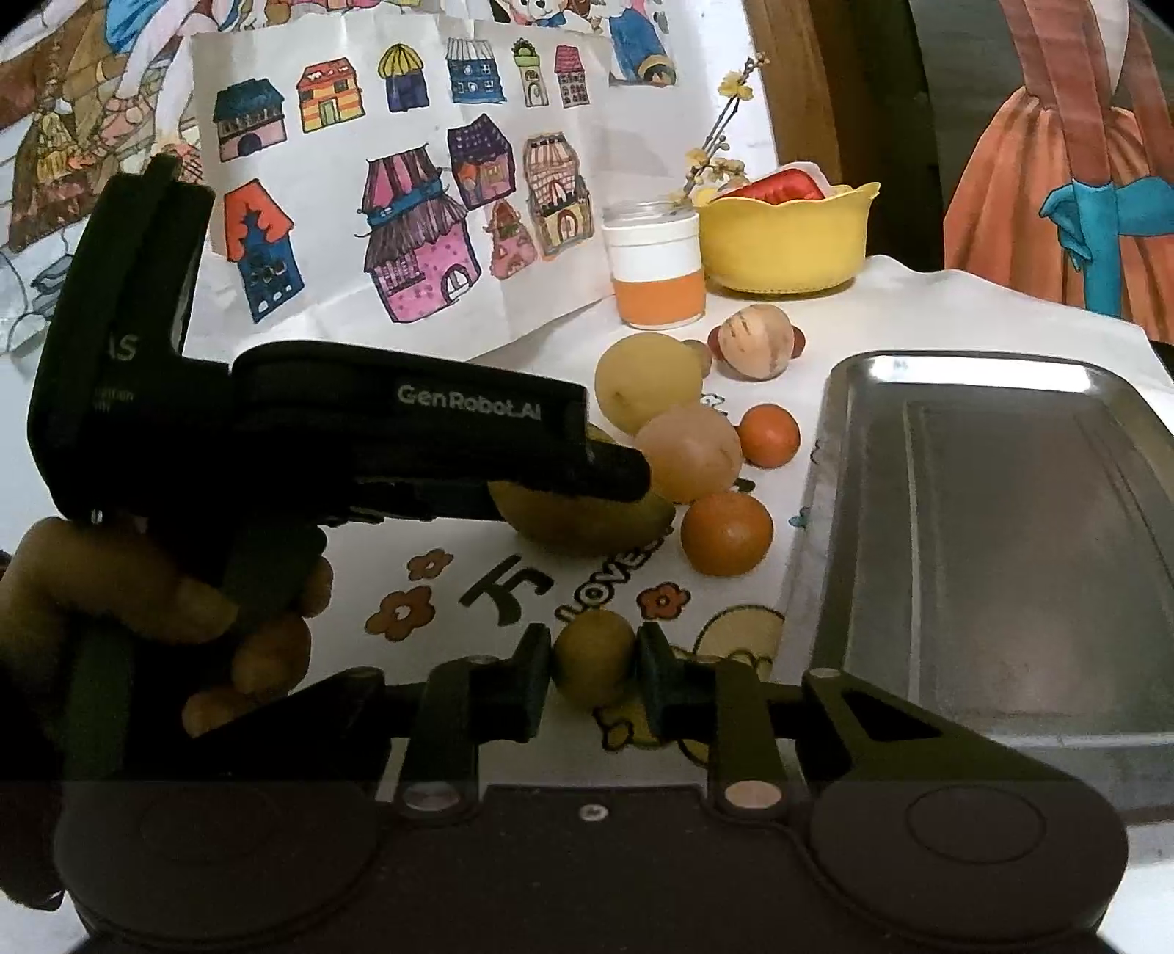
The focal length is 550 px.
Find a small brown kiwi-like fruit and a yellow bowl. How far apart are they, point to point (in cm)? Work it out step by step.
Small brown kiwi-like fruit: at (596, 643), depth: about 12.4 cm
Yellow bowl: at (760, 246), depth: about 42.4 cm
Difference across the image: about 29.5 cm
Depth difference = 42.4 - 12.4 = 30.0 cm
Straight-line distance = sqrt(difference across the image^2 + depth difference^2) = sqrt(29.5^2 + 30.0^2) = 42.1 cm
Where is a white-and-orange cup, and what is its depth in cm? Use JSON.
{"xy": [654, 249], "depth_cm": 40.7}
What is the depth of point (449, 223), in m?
0.318
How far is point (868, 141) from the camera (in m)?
0.567
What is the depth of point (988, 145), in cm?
48.6
